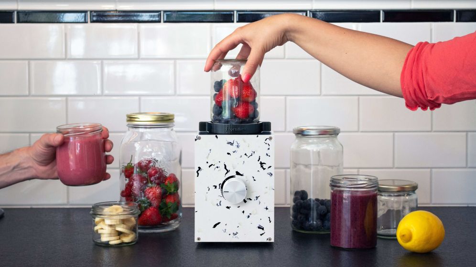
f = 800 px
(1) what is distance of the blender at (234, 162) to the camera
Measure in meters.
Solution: About 1.305 meters from the camera.
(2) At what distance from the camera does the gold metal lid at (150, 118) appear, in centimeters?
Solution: I'd say 140.7 centimeters.
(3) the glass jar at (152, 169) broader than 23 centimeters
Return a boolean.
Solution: False
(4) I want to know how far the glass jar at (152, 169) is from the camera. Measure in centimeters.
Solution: Approximately 140.4 centimeters.
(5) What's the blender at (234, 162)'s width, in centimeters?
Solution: 12.6 centimeters or so.
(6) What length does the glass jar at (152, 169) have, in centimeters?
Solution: Probably 21.0 centimeters.
